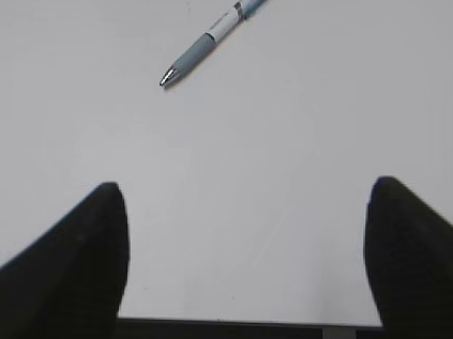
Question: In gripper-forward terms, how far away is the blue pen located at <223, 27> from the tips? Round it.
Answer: About 29 cm along the axis.

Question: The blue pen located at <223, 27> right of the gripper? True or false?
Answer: false

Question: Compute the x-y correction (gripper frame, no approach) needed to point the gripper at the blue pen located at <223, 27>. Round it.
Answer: You'd move 1 cm left and 3 cm down.

